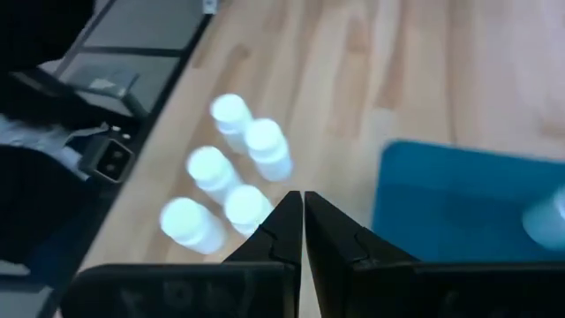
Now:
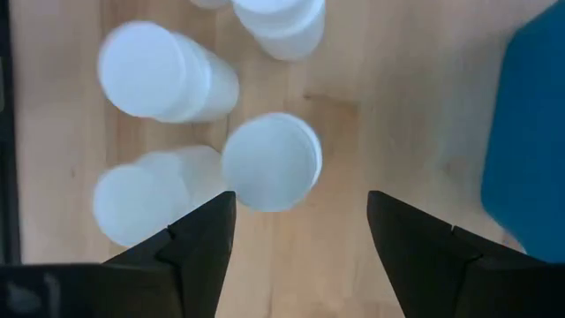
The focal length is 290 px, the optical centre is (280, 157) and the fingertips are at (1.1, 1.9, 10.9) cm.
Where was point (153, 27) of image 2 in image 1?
[214, 149]
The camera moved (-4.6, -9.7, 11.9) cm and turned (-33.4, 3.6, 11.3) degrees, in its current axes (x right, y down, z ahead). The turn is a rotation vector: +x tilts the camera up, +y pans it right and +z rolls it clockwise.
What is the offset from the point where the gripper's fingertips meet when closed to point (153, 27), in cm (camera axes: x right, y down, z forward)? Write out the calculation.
Match in image 1: (214, 149)
Lens distortion: small
Corrected for the turn = (214, 149) rotated by (33.4, -3.6, -11.3) degrees = (159, -26)
Shift in y = -26 - 27 = -53 px
Pixels from centre = -26 - 157 = -183 px
Depth = (focal length * move down - pixels from centre * move ahead) / shift = (290 * (-9.7) - (-183) * 11.9) / (-53) = (-2813 - (-2177.7)) / (-53) = -635.3 / (-53) = 12.0 cm
Right of the camera = (x - centre x) * depth / focal length = (153 - 280) * 12.0 / 290 = -5.3 cm
Down from the camera = (y - centre y) * depth / focal length = (27 - 157) * 12.0 / 290 = -5.4 cm
Offset = (right, down, depth) - fingertips = (-5.3, -5.4, 12.0) - (1.1, 1.9, 10.9) = (-6.4, -7.3, 1.1) cm
Is that point where the fingertips would close? no
